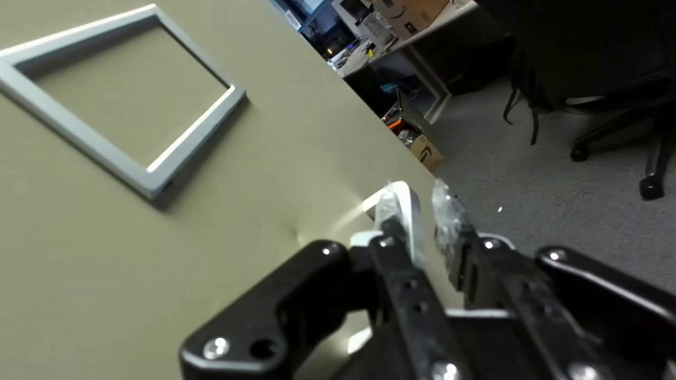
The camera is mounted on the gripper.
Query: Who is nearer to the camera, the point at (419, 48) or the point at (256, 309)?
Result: The point at (256, 309), by the look of it.
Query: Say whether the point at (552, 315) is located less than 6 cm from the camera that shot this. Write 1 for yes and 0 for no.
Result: 0
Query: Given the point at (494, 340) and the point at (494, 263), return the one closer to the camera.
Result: The point at (494, 340), by the look of it.
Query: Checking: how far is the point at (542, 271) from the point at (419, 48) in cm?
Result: They're about 295.2 cm apart.
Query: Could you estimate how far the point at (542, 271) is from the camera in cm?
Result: The depth is 11.5 cm.
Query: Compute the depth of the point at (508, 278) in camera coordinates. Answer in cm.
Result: That's 10.1 cm.
